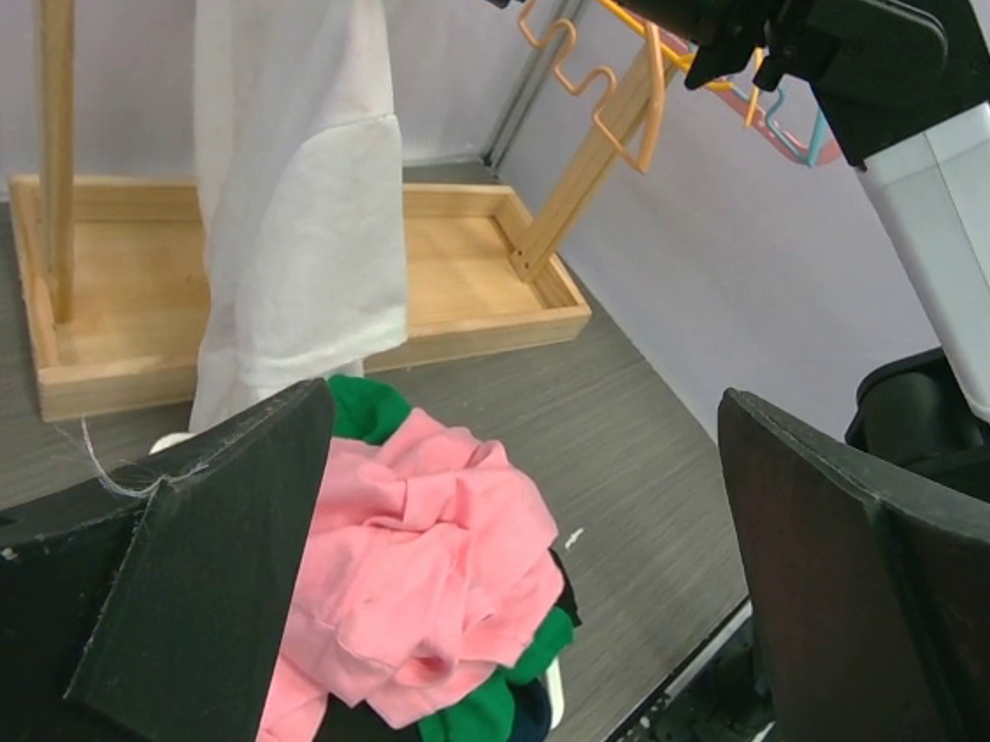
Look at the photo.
### For alignment with the gripper, which side of the frame should the wooden rod at <60, 49> be shifted toward?
right

### To get to the green garment at <481, 716>, must the wooden rod at <60, 49> move right or left in the picture?
right

### do the fingertips undershoot the wooden rod at <60, 49> when the gripper goes 20 centimeters forward? Yes or no?
yes

### From the wooden rod at <60, 49>, which vertical direction in the image leads to the green garment at <481, 716>? Say up or down.
down

